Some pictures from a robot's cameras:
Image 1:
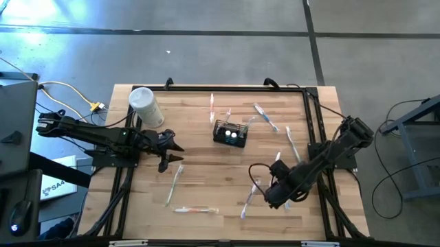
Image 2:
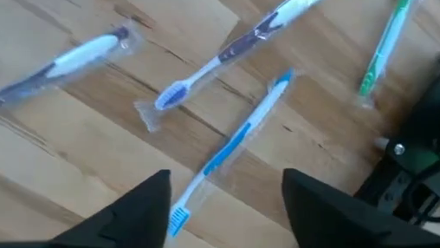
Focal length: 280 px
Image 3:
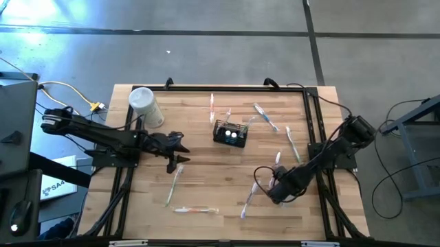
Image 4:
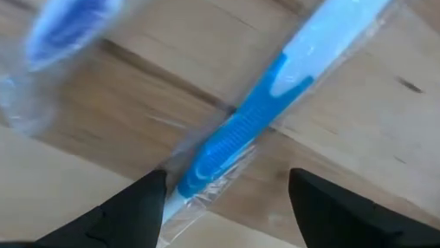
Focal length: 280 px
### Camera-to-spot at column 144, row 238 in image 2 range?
7.1cm

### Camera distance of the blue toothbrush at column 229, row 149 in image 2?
25.5cm

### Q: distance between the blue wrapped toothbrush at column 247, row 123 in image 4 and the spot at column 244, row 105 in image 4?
0.6cm

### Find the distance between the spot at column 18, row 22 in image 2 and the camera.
20.4cm

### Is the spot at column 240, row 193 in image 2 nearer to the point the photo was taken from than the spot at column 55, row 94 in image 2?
no

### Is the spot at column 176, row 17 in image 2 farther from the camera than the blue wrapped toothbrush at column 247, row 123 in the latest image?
yes

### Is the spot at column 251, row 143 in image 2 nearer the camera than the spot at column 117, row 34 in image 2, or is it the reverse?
the spot at column 117, row 34 in image 2

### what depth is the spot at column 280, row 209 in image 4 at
11.1cm

